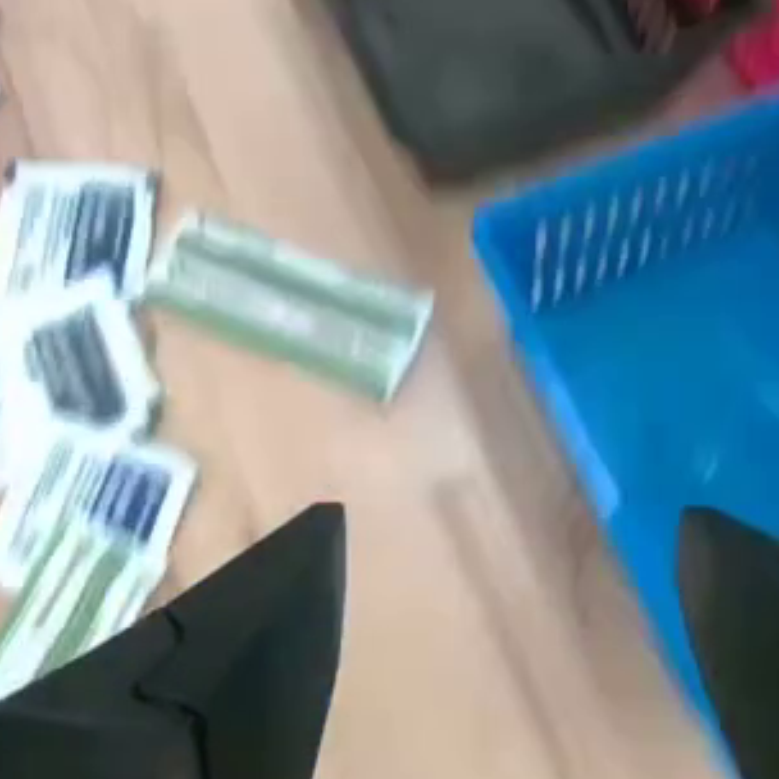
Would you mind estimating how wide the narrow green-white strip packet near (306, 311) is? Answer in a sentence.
My estimate is 0.034 meters.
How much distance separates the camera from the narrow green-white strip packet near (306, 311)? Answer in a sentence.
I'd say 0.256 meters.
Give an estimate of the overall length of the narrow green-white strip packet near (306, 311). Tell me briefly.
Probably 0.087 meters.
